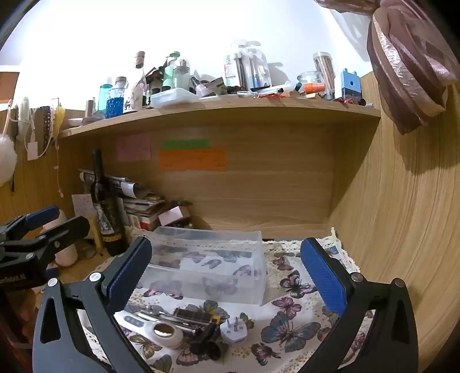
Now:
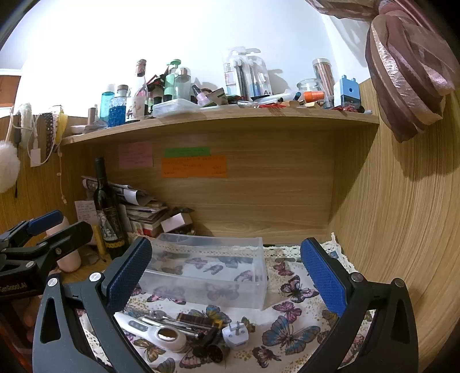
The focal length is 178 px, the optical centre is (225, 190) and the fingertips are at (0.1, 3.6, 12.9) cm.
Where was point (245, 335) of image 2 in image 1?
[244, 332]
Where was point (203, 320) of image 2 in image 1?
[200, 315]
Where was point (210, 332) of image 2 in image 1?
[208, 328]
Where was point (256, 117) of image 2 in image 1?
[255, 107]
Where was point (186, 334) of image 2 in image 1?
[183, 330]
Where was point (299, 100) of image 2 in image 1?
[299, 91]
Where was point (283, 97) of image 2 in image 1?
[283, 88]
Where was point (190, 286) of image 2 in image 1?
[187, 281]
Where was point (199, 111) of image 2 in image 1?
[198, 100]
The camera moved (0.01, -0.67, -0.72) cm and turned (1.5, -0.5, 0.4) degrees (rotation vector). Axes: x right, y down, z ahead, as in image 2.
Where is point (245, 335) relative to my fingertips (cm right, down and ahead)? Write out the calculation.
Match in image 1: (244, 332)
Lens distortion: too large to triangulate
Depth ~ 19.4 cm
Right of the camera ~ 3.0 cm
Down from the camera ~ 21.3 cm
From the fingertips = (right, down, depth) - fingertips = (3.0, 21.3, 19.4) - (0.1, 3.6, 12.9) = (2.9, 17.7, 6.5) cm
Would closing now pinch that exact spot? no
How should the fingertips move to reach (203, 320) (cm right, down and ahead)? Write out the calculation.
Match in image 1: (200, 315)
Lens distortion: too large to triangulate
Depth ~ 24.1 cm
Right of the camera ~ -3.7 cm
Down from the camera ~ 22.0 cm
From the fingertips = (right, down, depth) - fingertips = (-3.7, 22.0, 24.1) - (0.1, 3.6, 12.9) = (-3.8, 18.4, 11.2) cm
Would closing now pinch that exact spot? no
